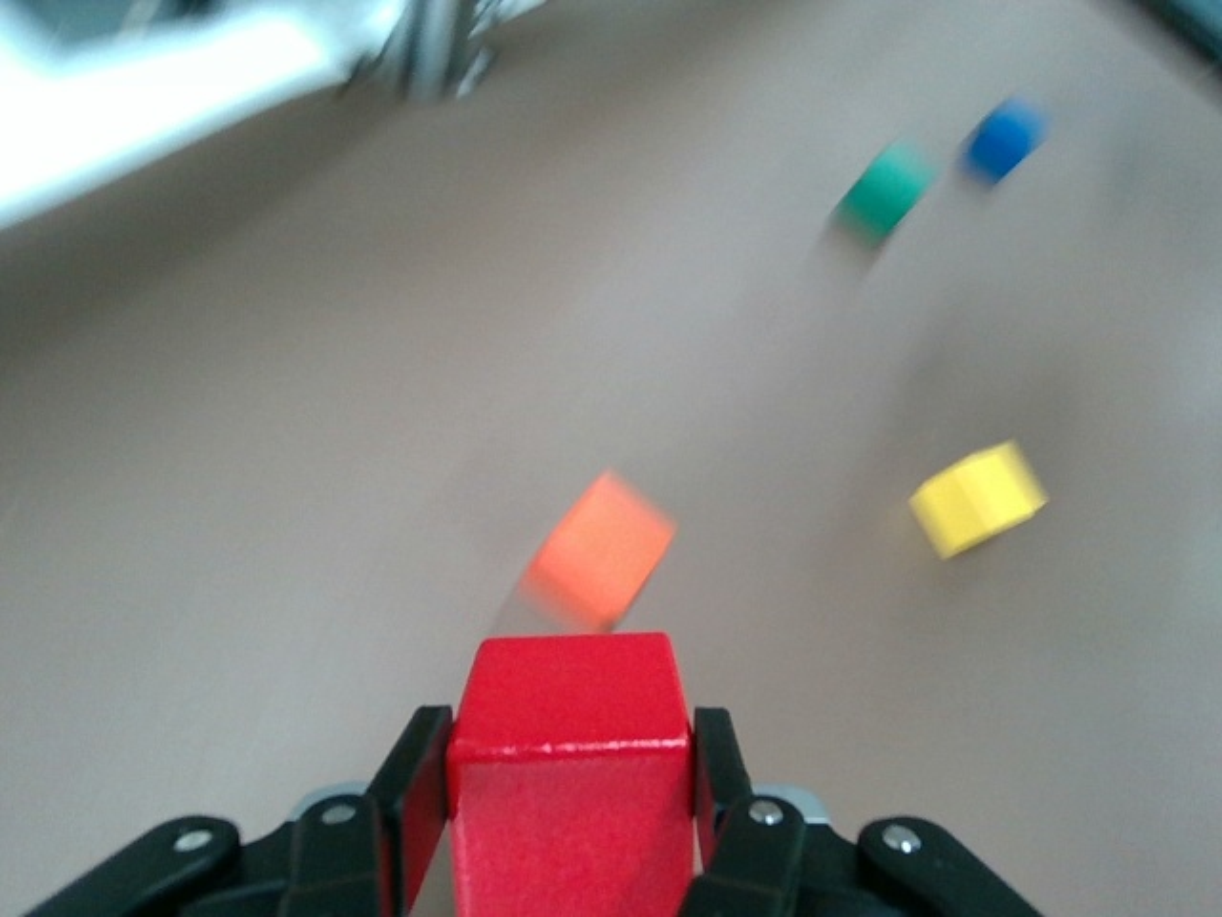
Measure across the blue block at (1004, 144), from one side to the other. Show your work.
Real size: about 5.9 cm
Edges: (981, 121), (1022, 162)
Size in the image = sqrt((1022 - 981)^2 + (162 - 121)^2) = 58 px
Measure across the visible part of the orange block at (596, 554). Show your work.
Real size: about 5.1 cm
Edges: (556, 526), (642, 587)
Size in the image = sqrt((642 - 556)^2 + (587 - 526)^2) = 105 px
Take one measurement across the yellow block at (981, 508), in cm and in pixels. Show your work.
Real size: about 5.2 cm
Edges: (958, 463), (995, 536)
Size in the image = sqrt((995 - 958)^2 + (536 - 463)^2) = 82 px
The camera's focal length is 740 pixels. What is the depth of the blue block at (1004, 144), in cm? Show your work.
Distance from the camera = focal length * real size / size in the image = 740 * 5.9 / 58 = 75.3 cm
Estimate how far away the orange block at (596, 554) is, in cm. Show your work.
Distance from the camera = focal length * real size / size in the image = 740 * 5.1 / 105 = 35.9 cm
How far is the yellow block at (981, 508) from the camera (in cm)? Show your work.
Distance from the camera = focal length * real size / size in the image = 740 * 5.2 / 82 = 46.9 cm
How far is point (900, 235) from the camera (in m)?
0.666
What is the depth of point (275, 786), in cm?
30.7
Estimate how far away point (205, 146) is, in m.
0.438
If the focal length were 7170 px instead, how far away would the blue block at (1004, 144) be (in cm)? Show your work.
Distance from the camera = focal length * real size / size in the image = 7170 * 5.9 / 58 = 729.4 cm
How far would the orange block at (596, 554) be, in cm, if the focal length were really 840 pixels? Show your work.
Distance from the camera = focal length * real size / size in the image = 840 * 5.1 / 105 = 40.8 cm
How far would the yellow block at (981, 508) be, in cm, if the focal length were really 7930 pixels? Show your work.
Distance from the camera = focal length * real size / size in the image = 7930 * 5.2 / 82 = 502.9 cm
